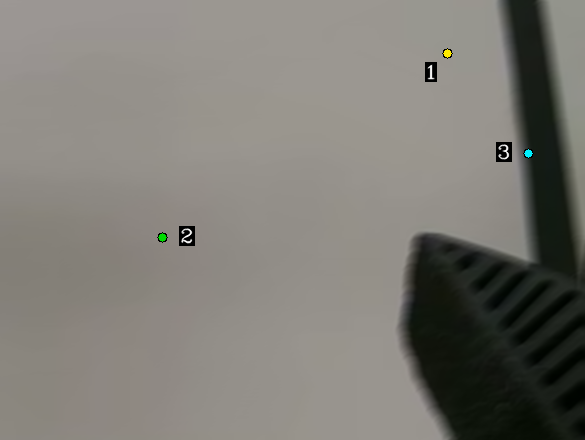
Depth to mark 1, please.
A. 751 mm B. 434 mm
B.
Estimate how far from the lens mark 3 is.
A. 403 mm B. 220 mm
A.
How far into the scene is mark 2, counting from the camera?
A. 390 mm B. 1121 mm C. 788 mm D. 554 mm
A.
